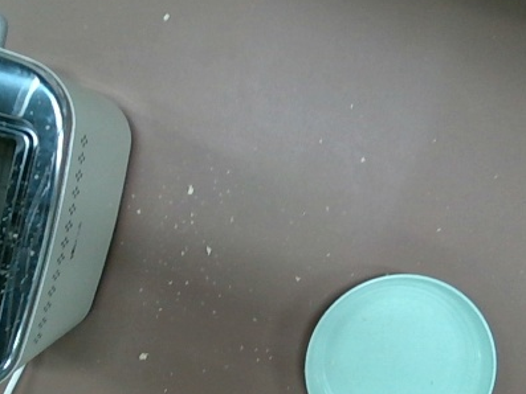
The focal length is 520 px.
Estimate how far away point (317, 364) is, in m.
0.538
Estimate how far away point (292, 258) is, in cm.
54.2
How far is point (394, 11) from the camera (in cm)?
52.2
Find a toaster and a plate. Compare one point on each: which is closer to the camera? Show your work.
Toaster: pixel (35, 143), depth ≈ 35.2 cm
Plate: pixel (403, 340), depth ≈ 54.4 cm
Compare the depths: 35.2 < 54.4
Closer to the camera: toaster
